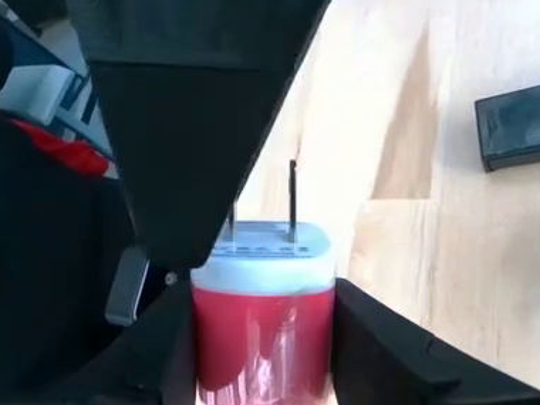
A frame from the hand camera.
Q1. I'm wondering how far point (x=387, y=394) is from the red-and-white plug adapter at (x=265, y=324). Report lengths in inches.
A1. ~1.0 in

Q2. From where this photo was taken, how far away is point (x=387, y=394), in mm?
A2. ~72 mm

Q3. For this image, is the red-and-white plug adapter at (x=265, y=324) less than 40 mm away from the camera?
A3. No

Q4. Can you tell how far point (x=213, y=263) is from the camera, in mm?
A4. ~89 mm

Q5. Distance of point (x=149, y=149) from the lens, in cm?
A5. ~6.8 cm

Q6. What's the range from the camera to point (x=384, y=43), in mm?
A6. ~308 mm

